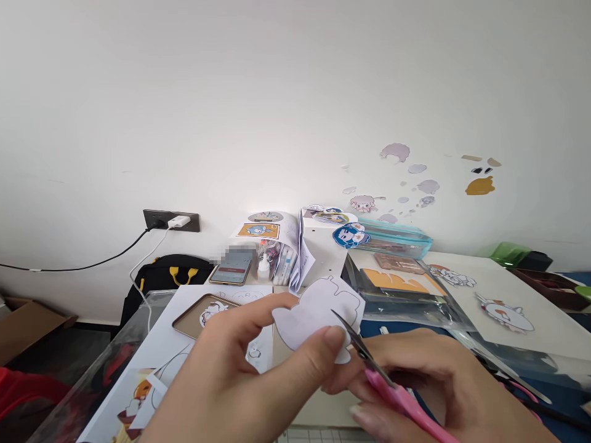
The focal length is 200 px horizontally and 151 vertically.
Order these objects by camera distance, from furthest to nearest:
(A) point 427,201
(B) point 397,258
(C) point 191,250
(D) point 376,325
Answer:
(C) point 191,250 → (A) point 427,201 → (B) point 397,258 → (D) point 376,325

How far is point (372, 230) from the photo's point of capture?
54.3 centimetres

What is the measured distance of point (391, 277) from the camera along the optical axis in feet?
1.479

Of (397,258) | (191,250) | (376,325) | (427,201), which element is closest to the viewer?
(376,325)

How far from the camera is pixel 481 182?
566 millimetres

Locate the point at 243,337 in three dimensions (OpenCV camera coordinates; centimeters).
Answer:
(-2.6, 7.7, 9.6)

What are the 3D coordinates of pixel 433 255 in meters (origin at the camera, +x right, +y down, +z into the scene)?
(0.402, 0.132, 0.629)

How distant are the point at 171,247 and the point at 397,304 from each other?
0.683 meters

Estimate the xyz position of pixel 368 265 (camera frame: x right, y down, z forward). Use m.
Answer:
(0.167, 0.137, 0.480)

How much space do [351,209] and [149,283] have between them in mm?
728

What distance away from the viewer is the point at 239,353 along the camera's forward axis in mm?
93

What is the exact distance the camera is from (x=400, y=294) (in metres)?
0.411

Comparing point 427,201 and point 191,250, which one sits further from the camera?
point 191,250

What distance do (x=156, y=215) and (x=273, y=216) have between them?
38.9 centimetres

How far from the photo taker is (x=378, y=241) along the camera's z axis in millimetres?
541

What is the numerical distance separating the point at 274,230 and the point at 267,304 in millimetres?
325

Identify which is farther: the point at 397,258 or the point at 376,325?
the point at 397,258

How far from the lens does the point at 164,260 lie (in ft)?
2.149

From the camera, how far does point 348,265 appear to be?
49.9 centimetres

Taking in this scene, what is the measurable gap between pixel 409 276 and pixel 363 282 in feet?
0.377

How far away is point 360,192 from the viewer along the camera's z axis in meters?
0.561

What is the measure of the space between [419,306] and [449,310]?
6.7cm
